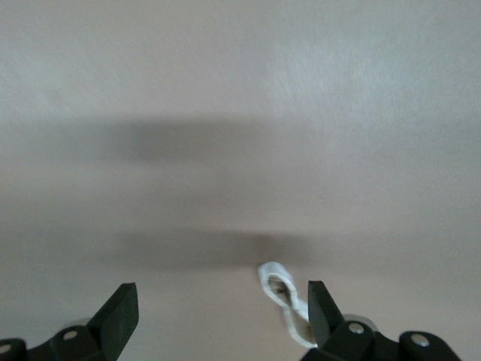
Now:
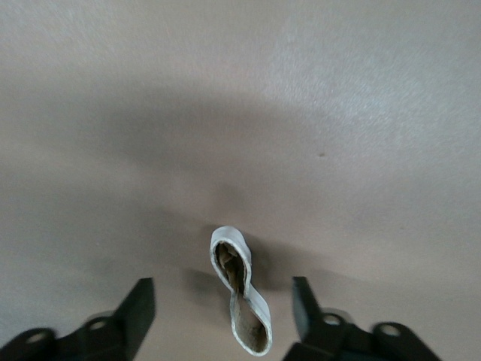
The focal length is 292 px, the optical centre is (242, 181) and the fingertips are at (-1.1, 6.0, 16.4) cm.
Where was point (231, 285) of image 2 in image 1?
[284, 302]
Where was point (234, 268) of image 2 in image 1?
[283, 289]
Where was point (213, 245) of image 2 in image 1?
[264, 278]
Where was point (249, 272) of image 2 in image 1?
[295, 291]
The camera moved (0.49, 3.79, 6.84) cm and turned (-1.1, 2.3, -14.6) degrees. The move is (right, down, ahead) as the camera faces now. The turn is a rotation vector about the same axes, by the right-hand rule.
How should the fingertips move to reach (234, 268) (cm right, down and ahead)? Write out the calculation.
In image 1: (283, 289)
Lens distortion: small, but the shift is too small to rely on once the turn is undone
Estimated depth: about 16.1 cm
Right of the camera = (x - centre x) * depth / focal length = (234 - 242) * 16.1 / 292 = -0.4 cm
Down from the camera = (y - centre y) * depth / focal length = (268 - 181) * 16.1 / 292 = 4.8 cm
From the fingertips = (right, down, depth) - fingertips = (-0.4, 4.8, 16.1) - (-1.1, 6.0, 16.4) = (0.7, -1.2, -0.3) cm
Between the fingers? maybe
